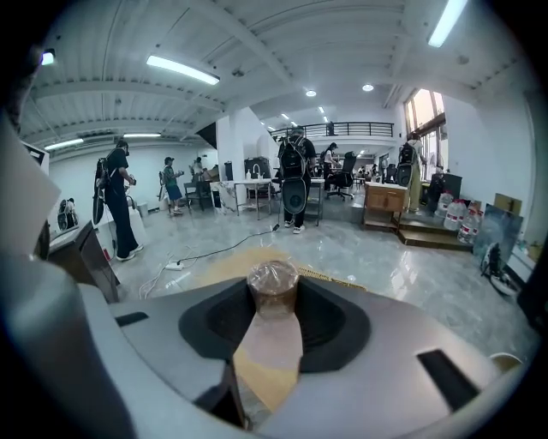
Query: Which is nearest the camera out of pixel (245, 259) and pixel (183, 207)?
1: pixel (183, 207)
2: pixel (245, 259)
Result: 2: pixel (245, 259)
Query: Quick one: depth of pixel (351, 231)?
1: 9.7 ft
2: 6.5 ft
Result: 2: 6.5 ft
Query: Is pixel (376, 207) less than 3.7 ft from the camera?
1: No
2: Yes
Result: 1: No
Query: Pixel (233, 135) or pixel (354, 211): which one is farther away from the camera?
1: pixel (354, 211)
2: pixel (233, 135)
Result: 2: pixel (233, 135)
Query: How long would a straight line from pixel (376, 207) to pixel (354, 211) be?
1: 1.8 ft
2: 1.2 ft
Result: 1: 1.8 ft
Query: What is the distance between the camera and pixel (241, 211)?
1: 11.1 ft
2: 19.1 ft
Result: 1: 11.1 ft
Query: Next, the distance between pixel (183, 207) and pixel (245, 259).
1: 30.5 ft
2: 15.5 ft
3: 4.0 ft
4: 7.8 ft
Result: 2: 15.5 ft
